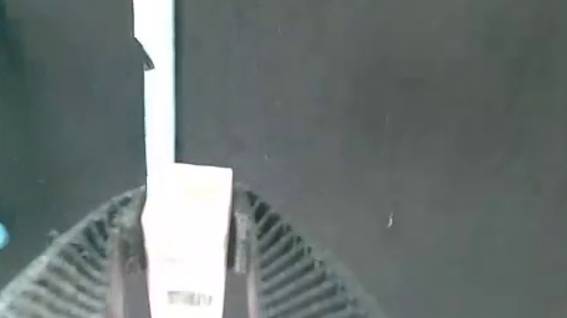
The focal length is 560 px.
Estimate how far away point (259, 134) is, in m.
0.268
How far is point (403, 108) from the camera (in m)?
0.269
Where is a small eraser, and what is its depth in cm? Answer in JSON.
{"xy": [188, 211], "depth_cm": 12.0}
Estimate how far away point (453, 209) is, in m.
0.276
